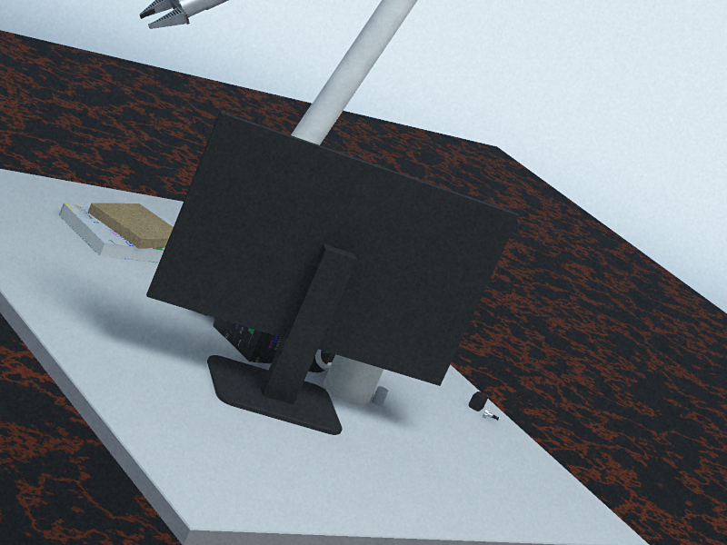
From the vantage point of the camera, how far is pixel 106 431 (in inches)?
103.74

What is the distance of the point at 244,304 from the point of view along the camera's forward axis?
2.90m

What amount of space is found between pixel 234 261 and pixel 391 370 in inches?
13.20

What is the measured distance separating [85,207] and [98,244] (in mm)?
143

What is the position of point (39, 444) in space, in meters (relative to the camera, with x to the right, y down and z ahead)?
(-0.795, 0.423, 4.449)

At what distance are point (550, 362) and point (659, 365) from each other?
0.72 m

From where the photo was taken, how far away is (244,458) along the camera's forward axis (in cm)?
272.0

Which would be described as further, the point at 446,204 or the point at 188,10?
the point at 188,10

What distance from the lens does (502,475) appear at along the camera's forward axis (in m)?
3.07

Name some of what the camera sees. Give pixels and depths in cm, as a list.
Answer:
- monitor [324, 265]: 287.3 cm
- box [134, 223]: 334.0 cm

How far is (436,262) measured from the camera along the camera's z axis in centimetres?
293.9

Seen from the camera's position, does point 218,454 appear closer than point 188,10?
Yes

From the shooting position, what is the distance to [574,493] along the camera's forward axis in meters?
3.13

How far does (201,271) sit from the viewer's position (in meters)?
2.86

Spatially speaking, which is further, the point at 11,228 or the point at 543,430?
the point at 543,430

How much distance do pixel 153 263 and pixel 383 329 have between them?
56.4 centimetres

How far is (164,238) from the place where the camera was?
3337mm

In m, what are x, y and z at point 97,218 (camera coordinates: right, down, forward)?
(-0.491, -0.100, 3.344)
